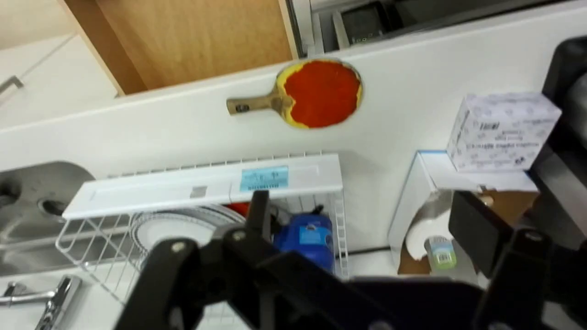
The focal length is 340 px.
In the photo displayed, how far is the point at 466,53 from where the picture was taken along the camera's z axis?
0.465 metres

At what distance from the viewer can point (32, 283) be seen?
1.080 m

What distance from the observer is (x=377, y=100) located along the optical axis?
52.0 centimetres

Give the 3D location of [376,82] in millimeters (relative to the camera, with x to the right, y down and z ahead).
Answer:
(120, -125, 499)

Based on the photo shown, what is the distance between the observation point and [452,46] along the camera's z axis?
0.458 m

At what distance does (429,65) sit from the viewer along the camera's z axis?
478 mm

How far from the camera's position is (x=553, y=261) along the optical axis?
0.109m

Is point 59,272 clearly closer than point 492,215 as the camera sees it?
No

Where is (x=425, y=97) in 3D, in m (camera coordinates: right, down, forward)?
(0.199, -0.105, 0.515)

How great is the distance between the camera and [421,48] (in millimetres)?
460

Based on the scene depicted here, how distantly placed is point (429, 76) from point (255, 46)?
1.089 ft

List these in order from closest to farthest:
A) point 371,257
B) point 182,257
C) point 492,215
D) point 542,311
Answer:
point 542,311 < point 182,257 < point 492,215 < point 371,257

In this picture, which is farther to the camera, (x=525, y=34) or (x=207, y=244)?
(x=525, y=34)

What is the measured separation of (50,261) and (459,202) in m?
1.255

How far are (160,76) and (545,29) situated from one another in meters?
0.656

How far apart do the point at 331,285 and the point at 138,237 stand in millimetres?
782

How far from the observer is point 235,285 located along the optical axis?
0.384ft

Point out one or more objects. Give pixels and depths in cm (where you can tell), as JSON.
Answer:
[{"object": "table tennis paddle", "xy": [323, 94]}, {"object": "open box", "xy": [412, 197]}, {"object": "white panel", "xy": [156, 195]}, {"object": "wood-bottomed drawer", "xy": [197, 36]}, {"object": "steel sink", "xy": [50, 176]}, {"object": "countertop", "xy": [403, 105], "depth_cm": 52.5}]
